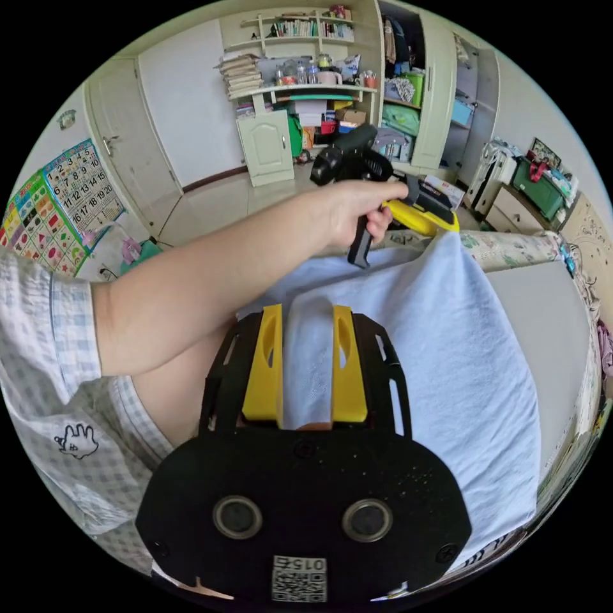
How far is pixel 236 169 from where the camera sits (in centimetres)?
180.9
